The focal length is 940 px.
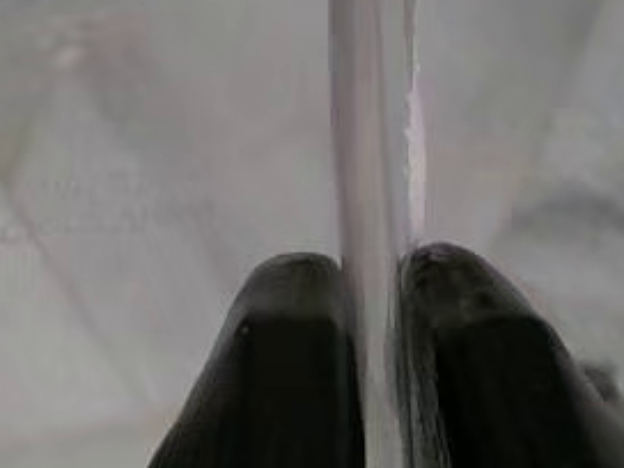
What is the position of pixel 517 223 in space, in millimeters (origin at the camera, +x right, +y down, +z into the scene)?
(138, -7, 629)

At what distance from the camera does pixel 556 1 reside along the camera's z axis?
0.626m

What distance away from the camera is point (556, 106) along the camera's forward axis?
62.5 cm

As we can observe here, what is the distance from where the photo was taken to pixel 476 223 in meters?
0.631

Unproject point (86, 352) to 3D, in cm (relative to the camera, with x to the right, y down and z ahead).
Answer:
(-17.0, 8.9, 69.8)

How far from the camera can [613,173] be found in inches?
24.46

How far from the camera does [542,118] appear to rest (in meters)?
0.626

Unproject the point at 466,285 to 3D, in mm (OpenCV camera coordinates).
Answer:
(14, 5, 82)

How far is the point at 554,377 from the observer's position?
7.0 cm

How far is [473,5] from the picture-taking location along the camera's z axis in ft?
2.063

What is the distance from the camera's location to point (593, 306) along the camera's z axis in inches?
24.52

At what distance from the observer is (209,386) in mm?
72
